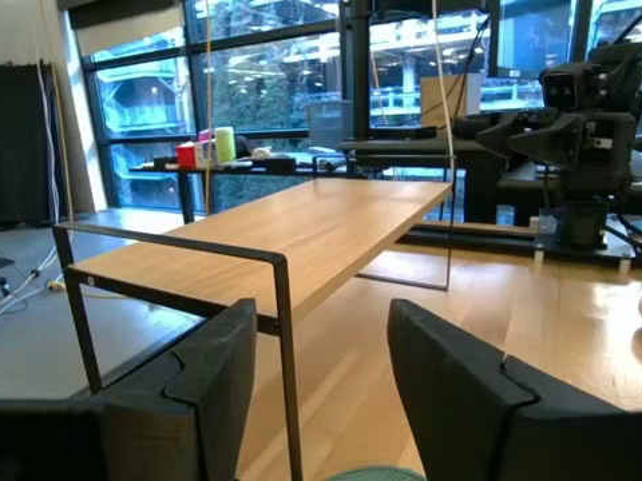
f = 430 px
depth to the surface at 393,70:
2.738 m.
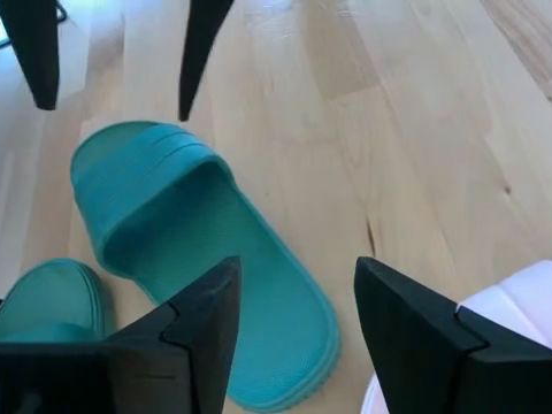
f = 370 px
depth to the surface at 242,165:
0.298 m.
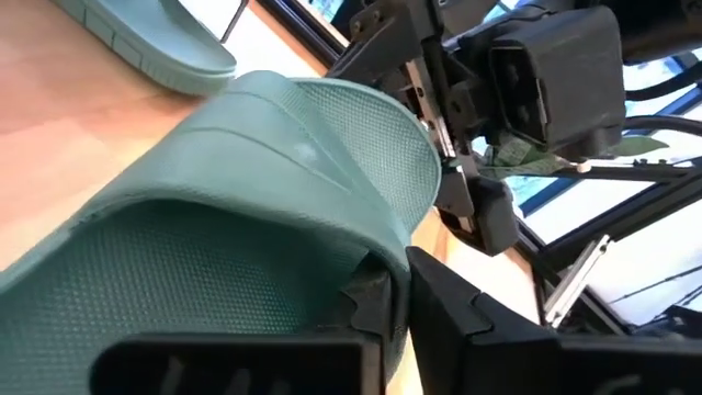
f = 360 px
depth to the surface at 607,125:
0.151 m.
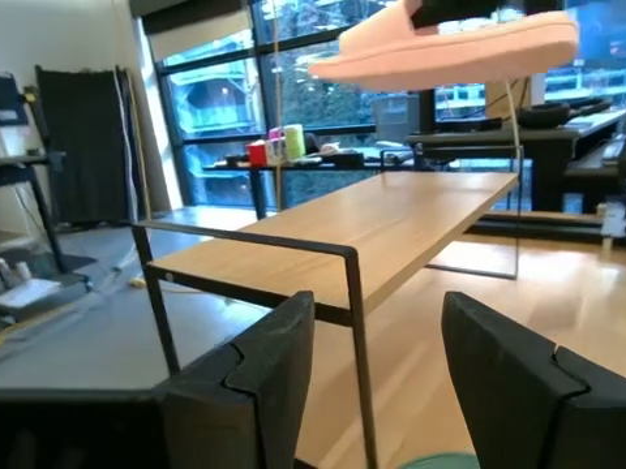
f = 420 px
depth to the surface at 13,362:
2.158 m.
